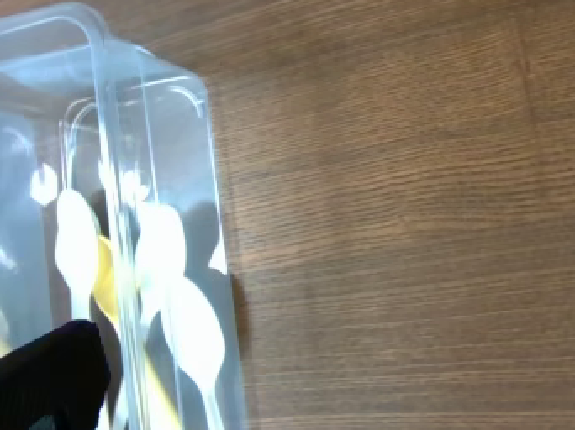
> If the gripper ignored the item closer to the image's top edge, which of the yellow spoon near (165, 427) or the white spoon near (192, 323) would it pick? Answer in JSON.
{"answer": "the yellow spoon"}
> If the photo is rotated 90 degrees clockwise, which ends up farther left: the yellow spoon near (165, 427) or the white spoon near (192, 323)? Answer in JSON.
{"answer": "the yellow spoon"}
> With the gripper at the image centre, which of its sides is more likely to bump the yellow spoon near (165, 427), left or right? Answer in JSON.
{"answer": "left"}
